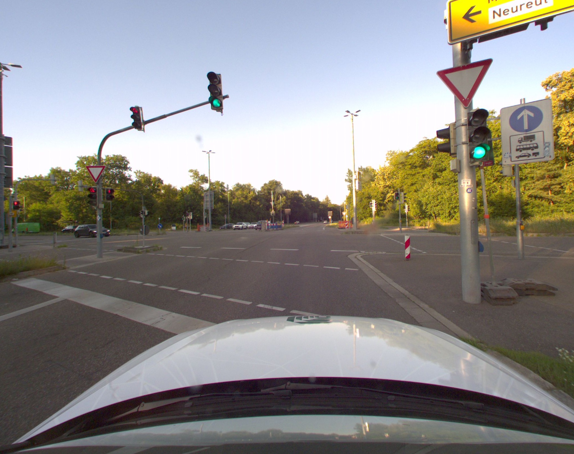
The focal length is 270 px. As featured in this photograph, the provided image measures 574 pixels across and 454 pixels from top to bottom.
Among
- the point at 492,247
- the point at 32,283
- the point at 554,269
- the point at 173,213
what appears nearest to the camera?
the point at 554,269

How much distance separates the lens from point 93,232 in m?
33.5

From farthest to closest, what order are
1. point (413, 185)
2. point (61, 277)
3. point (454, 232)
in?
1. point (413, 185)
2. point (454, 232)
3. point (61, 277)

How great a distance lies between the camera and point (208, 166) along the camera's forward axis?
49440mm

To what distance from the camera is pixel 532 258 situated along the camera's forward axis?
7920 millimetres

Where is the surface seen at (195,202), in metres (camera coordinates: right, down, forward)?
(-21.93, -5.86, 66.54)

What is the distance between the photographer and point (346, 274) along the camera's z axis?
23.0 feet

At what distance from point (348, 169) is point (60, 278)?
3014 inches

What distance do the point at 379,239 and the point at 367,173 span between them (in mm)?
61716

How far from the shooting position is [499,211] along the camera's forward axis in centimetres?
3248

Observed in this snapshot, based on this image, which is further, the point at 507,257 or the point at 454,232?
the point at 454,232

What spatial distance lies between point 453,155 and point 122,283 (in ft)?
25.9

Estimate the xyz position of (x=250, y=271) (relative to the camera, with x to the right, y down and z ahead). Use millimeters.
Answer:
(-1016, 1249, 7845)

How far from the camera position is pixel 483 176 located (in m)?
4.42

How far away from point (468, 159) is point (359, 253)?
6839 mm

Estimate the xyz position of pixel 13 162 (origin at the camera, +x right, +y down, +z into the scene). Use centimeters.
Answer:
(-2238, -528, 2344)

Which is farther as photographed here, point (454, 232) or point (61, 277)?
point (454, 232)

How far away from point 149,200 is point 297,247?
7305 cm

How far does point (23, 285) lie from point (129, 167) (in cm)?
7521

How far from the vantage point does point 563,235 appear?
512 inches

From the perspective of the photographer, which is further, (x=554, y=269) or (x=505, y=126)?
(x=554, y=269)

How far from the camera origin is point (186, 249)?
14733 mm

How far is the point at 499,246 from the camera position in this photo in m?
10.8
